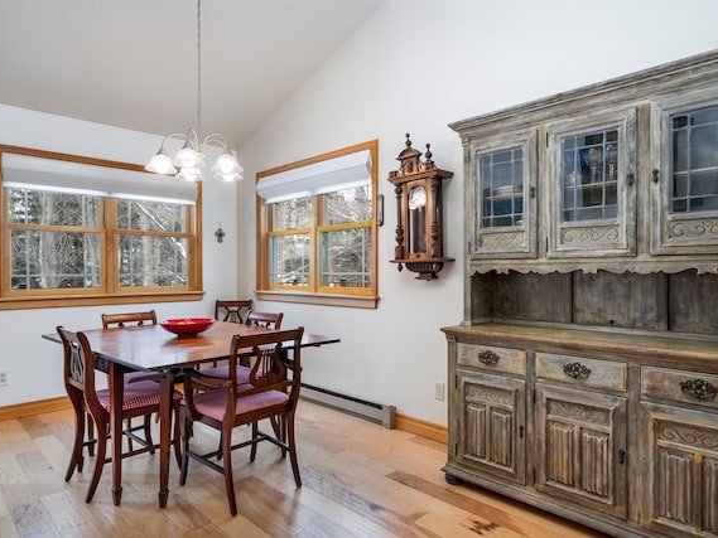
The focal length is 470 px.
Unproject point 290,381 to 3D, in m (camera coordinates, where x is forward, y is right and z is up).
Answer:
(2.66, -0.38, -0.63)

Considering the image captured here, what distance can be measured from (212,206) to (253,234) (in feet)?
1.74

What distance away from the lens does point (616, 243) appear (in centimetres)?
217

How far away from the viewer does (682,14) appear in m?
2.32

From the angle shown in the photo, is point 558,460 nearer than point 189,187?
Yes

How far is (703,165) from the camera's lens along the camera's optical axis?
6.46ft

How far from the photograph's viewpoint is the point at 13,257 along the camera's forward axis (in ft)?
12.9

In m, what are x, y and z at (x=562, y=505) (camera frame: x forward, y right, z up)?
(2.23, 0.96, -1.12)

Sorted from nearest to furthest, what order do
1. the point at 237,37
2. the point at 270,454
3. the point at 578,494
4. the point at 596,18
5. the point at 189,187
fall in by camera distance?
the point at 578,494 → the point at 596,18 → the point at 270,454 → the point at 237,37 → the point at 189,187

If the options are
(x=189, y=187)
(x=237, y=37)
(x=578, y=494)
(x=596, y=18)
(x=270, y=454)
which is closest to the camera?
(x=578, y=494)

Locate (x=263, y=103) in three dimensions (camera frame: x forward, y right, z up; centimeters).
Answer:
(457, -92, 159)

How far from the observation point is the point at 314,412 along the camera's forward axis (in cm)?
402

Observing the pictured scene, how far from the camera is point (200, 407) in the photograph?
2.54m

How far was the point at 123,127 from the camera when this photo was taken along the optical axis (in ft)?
14.5

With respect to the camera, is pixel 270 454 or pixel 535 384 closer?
pixel 535 384

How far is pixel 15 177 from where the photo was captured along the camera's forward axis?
12.6 feet

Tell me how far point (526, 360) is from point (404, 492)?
3.25 ft

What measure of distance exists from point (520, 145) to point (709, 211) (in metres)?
0.92

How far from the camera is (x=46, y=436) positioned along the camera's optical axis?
344 centimetres

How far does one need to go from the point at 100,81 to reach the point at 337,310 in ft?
8.75

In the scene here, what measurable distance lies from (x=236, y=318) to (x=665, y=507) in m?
4.05

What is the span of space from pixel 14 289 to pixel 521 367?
3.98 metres

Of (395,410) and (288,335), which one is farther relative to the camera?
(395,410)
